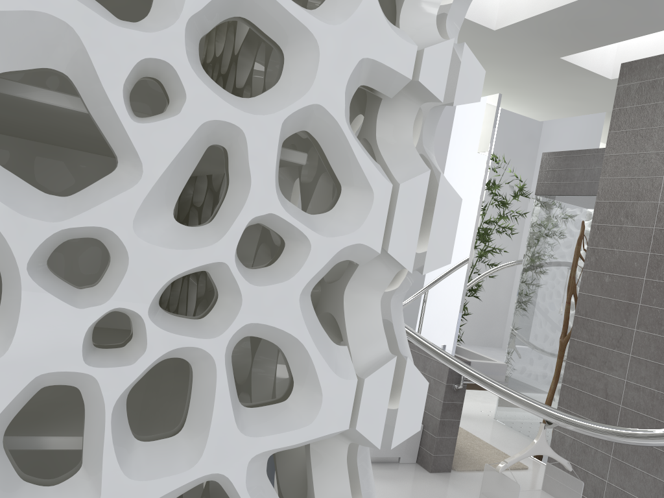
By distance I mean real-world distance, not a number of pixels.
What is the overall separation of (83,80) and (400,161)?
0.47 metres

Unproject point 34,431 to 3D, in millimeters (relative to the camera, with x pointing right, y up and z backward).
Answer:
(-431, -264, -832)

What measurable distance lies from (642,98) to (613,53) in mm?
3740

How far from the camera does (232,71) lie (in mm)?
1928

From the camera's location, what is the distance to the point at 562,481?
2.47m

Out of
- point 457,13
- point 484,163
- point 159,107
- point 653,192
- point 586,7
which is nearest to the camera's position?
point 457,13

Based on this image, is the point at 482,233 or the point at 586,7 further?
the point at 482,233

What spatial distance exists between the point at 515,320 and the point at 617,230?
2985 millimetres

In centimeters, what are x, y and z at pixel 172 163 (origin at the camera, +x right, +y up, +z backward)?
(-20, 11, -72)

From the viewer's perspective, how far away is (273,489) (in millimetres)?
873

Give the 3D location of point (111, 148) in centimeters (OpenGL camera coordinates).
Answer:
(-29, 13, -76)

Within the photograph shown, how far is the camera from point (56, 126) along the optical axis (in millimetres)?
1038

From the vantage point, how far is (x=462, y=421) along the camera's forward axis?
18.9 feet

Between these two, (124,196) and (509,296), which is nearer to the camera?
(124,196)

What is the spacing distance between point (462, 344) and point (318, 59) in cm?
1207

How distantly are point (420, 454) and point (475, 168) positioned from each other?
2.21 m

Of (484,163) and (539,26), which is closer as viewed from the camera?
(484,163)

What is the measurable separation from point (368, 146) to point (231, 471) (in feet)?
1.86

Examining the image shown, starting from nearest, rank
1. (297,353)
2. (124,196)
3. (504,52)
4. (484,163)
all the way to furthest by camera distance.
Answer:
(124,196), (297,353), (484,163), (504,52)

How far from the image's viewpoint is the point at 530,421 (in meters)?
5.62

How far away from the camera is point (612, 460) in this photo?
297 centimetres

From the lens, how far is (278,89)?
81 centimetres

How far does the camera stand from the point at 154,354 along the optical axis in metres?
0.73
